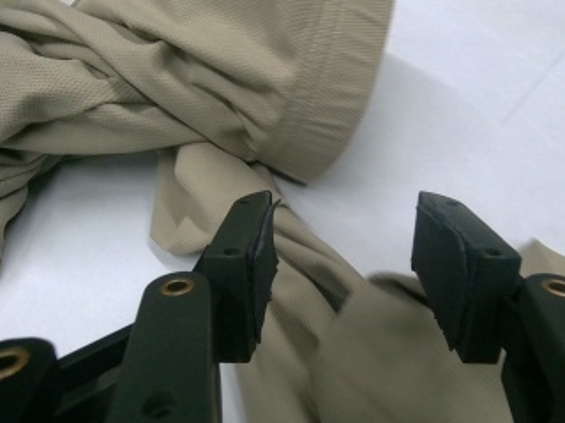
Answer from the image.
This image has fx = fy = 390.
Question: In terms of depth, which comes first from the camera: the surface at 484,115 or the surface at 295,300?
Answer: surface at 295,300

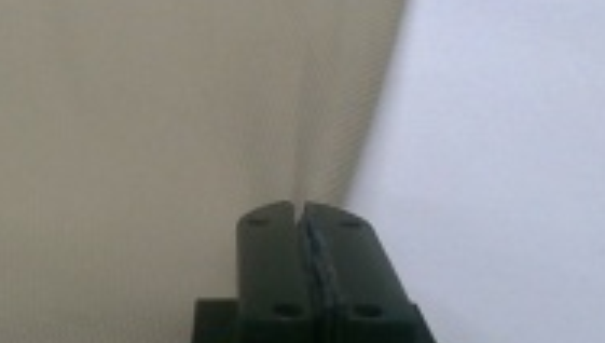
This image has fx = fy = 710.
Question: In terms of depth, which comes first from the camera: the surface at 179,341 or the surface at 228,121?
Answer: surface at 179,341

